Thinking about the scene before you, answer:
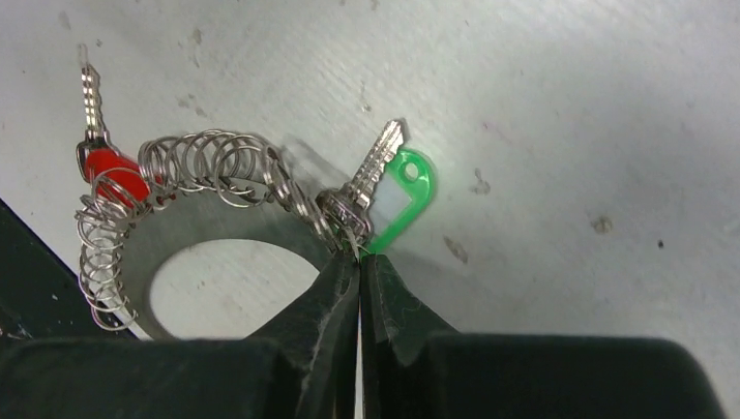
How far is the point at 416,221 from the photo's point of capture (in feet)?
0.505

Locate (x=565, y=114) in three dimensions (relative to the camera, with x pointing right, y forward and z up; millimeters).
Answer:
(56, 127, 27)

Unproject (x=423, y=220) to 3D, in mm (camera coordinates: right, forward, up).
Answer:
(18, 153, -4)

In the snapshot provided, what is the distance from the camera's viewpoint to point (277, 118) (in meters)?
0.162

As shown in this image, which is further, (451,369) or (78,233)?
(78,233)

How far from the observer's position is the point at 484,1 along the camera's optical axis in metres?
0.126

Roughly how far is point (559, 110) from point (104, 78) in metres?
0.179

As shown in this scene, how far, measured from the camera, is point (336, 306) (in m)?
0.093

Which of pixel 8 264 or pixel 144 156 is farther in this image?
pixel 8 264

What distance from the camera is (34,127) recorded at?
0.213 meters

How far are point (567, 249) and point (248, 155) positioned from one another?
114 mm

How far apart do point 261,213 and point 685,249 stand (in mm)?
138

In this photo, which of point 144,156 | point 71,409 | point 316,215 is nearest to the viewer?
point 71,409

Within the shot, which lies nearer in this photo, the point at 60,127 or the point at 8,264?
the point at 60,127

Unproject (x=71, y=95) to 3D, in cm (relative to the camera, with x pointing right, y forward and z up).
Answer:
(-13.3, 19.7, 5.1)

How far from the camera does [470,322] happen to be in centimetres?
15.8

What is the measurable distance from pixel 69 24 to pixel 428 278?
0.182m

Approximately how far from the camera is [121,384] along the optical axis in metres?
0.032

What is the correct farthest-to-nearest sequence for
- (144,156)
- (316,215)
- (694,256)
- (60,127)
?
(60,127), (144,156), (316,215), (694,256)

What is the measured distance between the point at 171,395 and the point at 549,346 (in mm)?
28

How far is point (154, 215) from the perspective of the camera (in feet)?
0.622

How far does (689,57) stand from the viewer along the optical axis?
0.371ft
